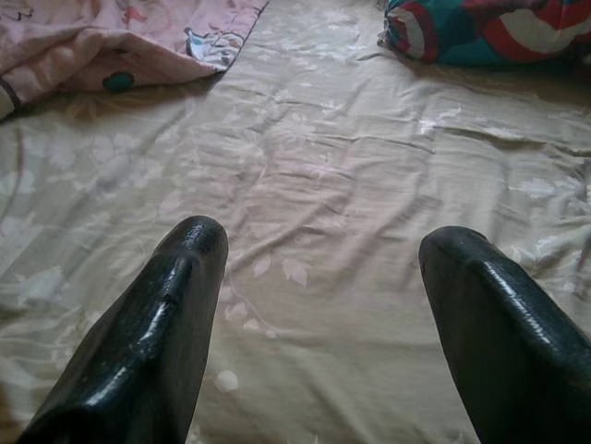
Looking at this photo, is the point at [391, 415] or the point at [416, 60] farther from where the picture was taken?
the point at [416, 60]

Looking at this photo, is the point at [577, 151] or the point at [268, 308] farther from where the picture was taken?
the point at [577, 151]

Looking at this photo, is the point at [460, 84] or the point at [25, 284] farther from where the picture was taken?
the point at [460, 84]

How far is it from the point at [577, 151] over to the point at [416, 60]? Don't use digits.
forty centimetres

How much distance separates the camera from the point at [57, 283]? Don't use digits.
forty centimetres

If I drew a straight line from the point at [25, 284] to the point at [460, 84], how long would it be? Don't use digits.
eighty-nine centimetres

